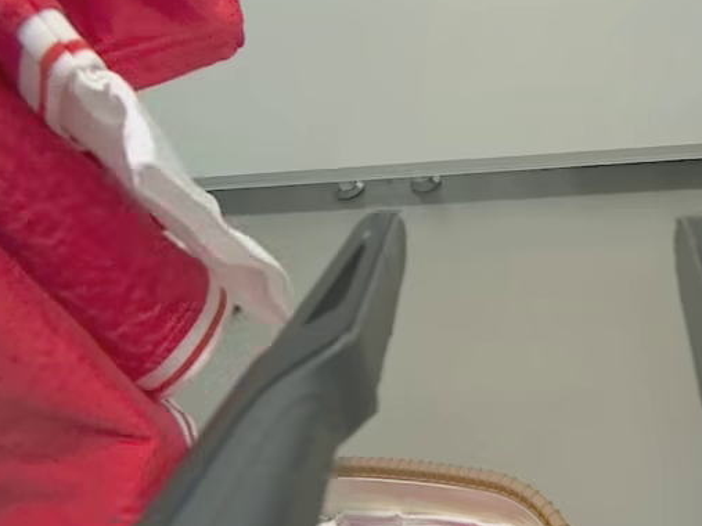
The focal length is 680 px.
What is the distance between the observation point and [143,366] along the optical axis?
0.783 feet

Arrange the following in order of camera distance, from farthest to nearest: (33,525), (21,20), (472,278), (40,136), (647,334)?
(472,278) > (647,334) > (33,525) > (40,136) > (21,20)

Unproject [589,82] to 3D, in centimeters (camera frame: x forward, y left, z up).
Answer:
(64.3, -23.7, 18.1)

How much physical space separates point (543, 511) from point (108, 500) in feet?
0.777

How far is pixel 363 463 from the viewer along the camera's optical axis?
17.56 inches

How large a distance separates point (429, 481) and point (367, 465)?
40 millimetres

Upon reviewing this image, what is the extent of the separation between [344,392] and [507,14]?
606 mm

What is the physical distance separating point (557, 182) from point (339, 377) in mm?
763

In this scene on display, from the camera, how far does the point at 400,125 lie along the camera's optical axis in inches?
29.51

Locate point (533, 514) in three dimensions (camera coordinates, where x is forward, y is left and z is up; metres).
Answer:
(0.391, -0.104, -0.143)

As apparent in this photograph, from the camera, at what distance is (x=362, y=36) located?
2.240 ft

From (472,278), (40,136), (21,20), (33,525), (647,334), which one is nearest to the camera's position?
(21,20)

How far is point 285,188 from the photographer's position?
0.920m

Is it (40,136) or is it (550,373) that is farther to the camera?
(550,373)

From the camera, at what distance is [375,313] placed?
96 millimetres

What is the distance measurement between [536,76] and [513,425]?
339 mm

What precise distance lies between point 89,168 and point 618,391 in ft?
1.629

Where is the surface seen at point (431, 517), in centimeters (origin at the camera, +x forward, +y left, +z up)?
(43.9, -5.1, -15.6)

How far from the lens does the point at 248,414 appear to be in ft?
0.260

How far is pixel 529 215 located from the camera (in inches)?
30.56

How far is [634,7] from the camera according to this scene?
0.574 m

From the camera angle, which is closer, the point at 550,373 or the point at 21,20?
the point at 21,20
